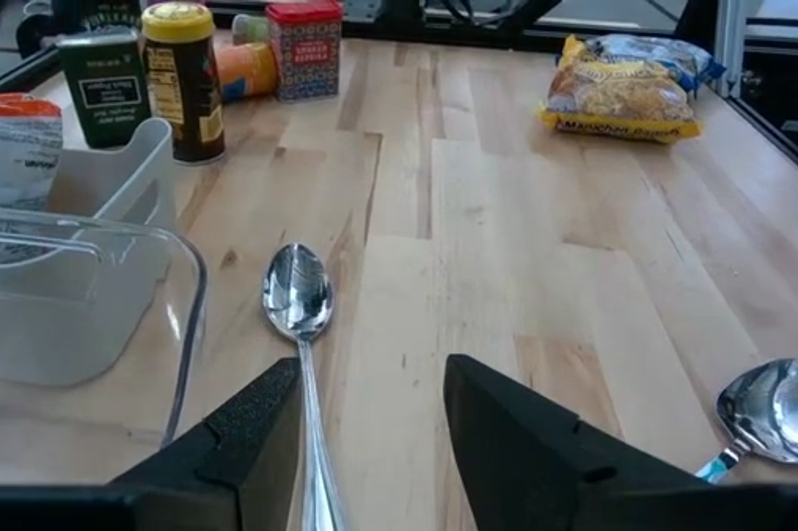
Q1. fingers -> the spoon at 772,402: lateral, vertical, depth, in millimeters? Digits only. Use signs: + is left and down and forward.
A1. -191, +72, +101

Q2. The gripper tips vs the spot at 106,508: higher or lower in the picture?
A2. higher

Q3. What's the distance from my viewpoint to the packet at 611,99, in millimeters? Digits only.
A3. 441

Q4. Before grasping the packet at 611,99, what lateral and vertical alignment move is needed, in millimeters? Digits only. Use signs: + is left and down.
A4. -236, -59

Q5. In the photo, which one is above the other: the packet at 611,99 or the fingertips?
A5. the packet at 611,99

